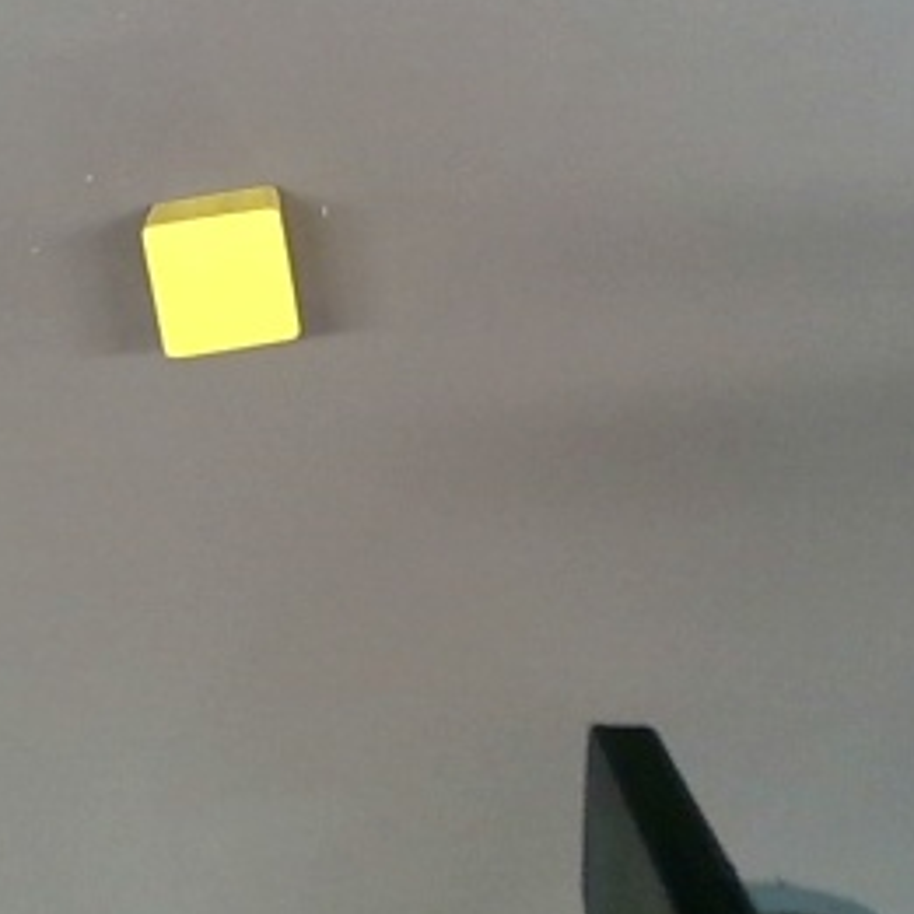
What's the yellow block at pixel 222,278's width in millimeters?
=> 48 mm.
